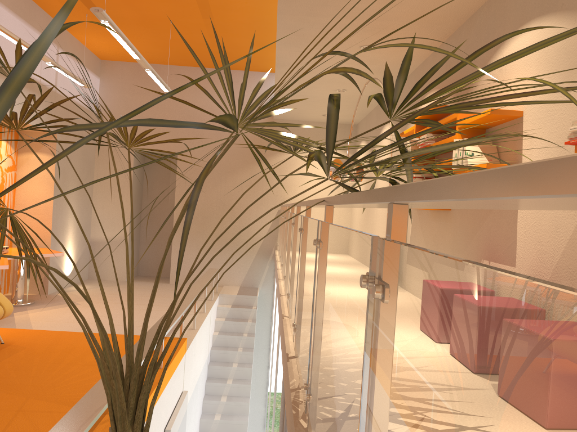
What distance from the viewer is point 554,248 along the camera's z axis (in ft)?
9.23

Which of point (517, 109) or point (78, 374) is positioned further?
point (78, 374)

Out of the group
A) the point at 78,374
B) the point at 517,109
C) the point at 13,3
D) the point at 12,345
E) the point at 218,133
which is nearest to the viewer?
the point at 517,109

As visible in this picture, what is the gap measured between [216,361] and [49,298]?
2.78 meters

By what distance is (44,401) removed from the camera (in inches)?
141

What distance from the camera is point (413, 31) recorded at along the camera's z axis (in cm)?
474

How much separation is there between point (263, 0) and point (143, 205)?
5671mm

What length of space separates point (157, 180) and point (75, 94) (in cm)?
259

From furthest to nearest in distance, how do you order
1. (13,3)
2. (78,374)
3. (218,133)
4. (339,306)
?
(218,133) → (13,3) → (78,374) → (339,306)

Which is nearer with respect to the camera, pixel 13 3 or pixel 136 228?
pixel 13 3

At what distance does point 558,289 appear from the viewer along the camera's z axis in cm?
31

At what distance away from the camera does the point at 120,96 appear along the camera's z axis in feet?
32.1

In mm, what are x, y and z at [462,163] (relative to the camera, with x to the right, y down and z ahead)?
(1266, -382, 3627)

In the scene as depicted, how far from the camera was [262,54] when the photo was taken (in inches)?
343

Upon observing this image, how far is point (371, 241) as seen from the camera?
0.88 metres

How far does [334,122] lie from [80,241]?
355 inches

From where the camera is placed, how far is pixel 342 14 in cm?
444

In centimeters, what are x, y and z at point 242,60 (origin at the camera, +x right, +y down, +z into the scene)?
(-84, -286, 916)

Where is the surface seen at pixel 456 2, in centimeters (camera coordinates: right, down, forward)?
(136, -173, 404)

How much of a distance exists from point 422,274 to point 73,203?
9.18 m

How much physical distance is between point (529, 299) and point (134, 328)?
6500mm

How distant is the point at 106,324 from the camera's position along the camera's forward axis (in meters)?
6.44

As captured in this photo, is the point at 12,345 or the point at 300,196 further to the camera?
the point at 300,196
